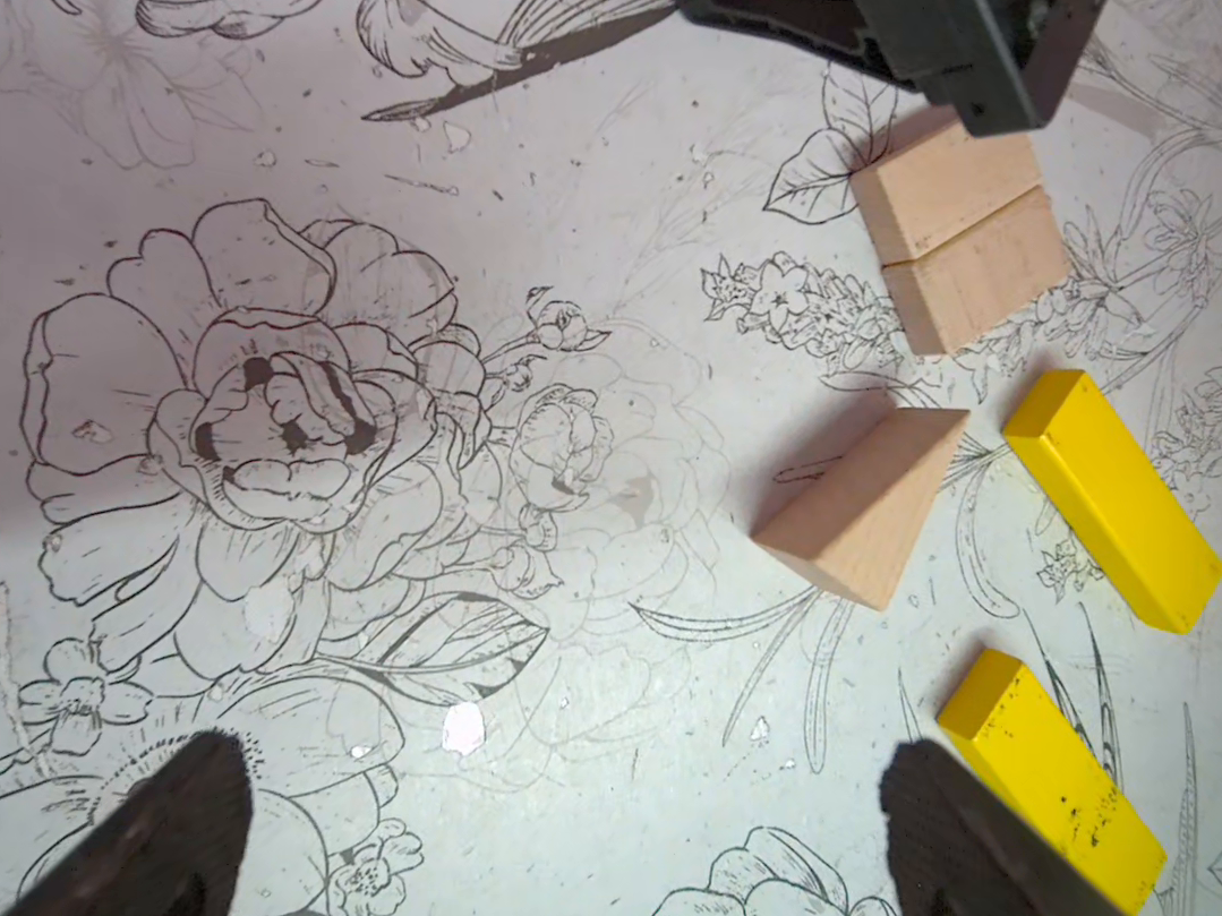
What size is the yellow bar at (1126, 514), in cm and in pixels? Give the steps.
Actual span ≈ 9.6 cm
Edge pixels: (1033, 388), (1200, 614)
Span in the image = √((1200 − 1033)² + (614 − 388)²) = 281 px
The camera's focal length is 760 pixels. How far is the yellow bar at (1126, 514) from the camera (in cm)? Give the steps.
Depth = focal length × actual span / span in the image = 760 × 9.6 / 281 = 26.0 cm
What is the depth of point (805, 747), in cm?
22.8
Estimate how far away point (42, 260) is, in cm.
17.2
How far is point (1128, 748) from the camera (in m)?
0.27
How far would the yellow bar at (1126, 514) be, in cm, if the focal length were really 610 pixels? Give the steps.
Depth = focal length × actual span / span in the image = 610 × 9.6 / 281 = 20.8 cm
